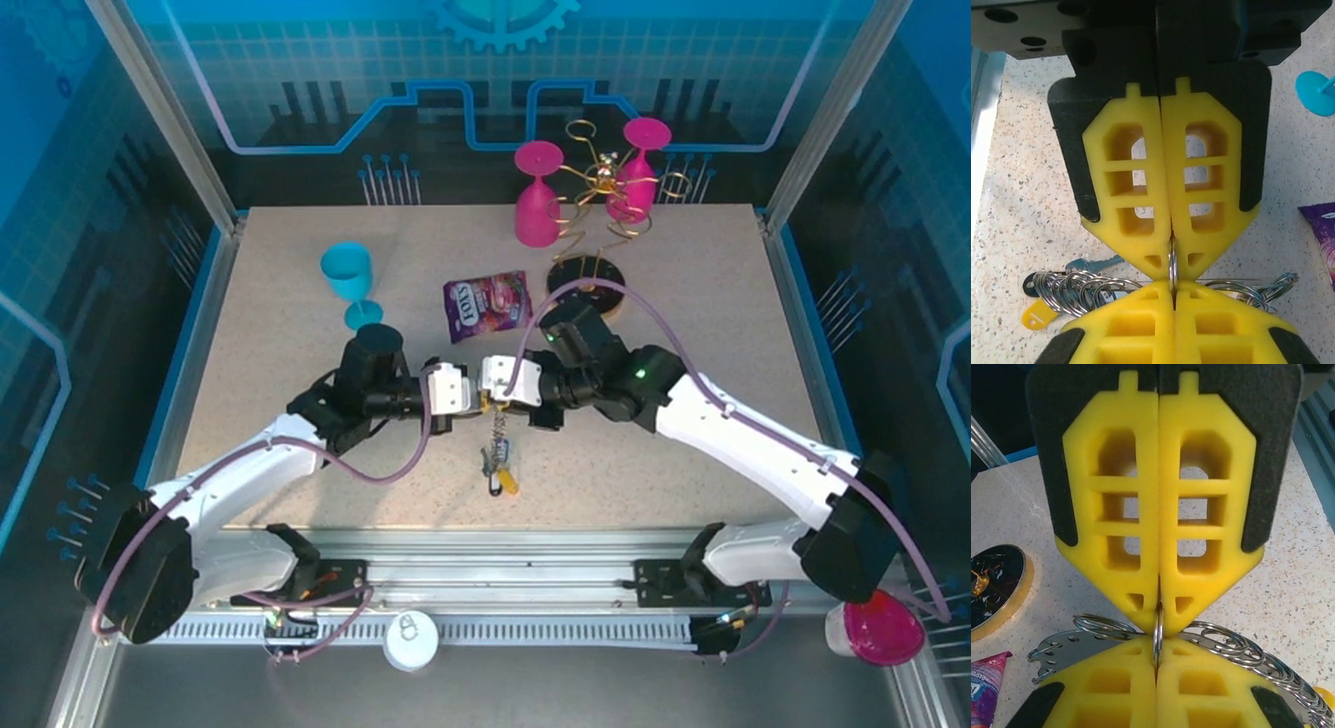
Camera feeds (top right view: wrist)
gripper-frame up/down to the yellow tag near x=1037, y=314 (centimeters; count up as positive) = -13.4
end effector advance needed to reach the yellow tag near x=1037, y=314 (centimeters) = 10.5
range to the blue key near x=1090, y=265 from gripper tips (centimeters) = 19.9
